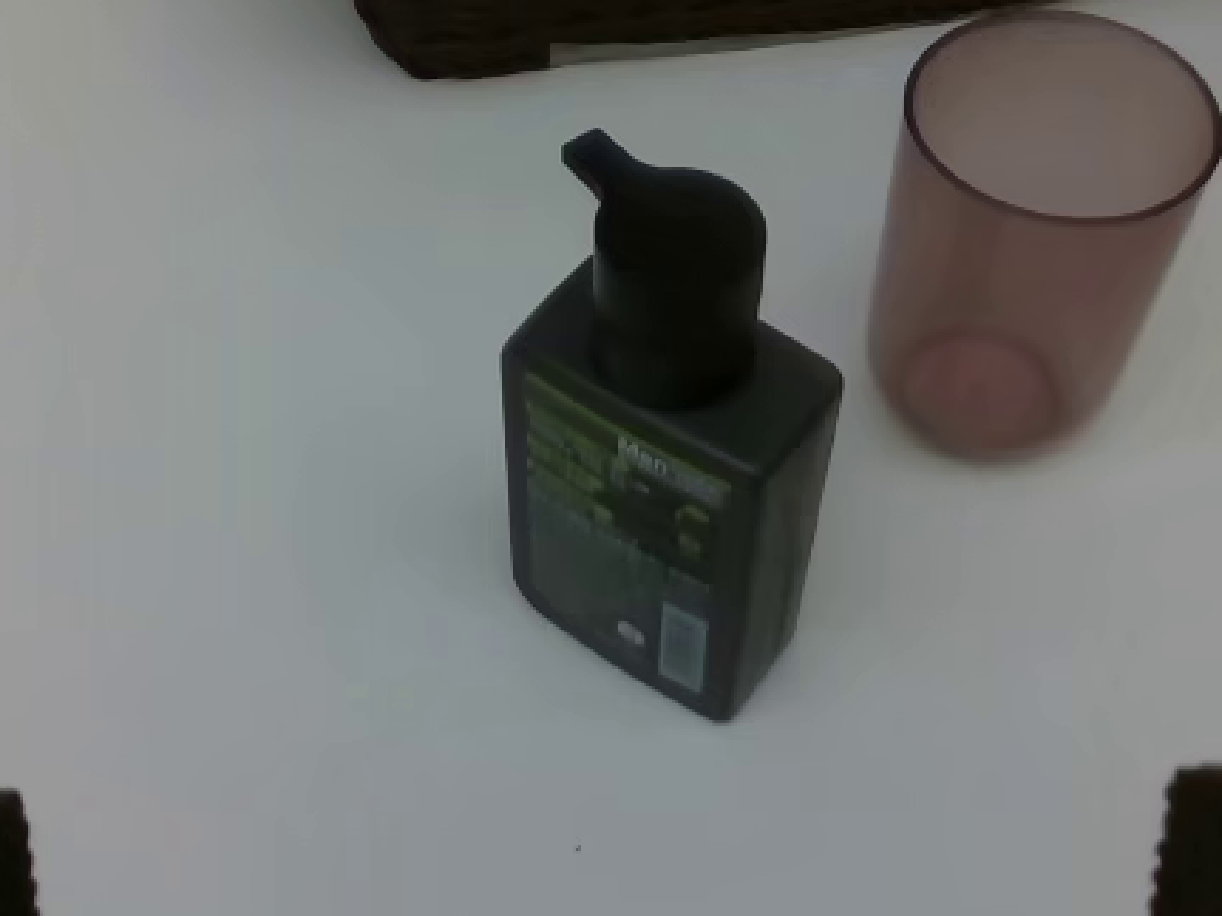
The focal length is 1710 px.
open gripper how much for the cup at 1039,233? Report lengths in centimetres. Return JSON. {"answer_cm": 6.5}
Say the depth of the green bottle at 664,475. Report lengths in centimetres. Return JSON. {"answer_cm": 33.2}
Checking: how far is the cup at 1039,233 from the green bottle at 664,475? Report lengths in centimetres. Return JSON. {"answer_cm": 9.9}
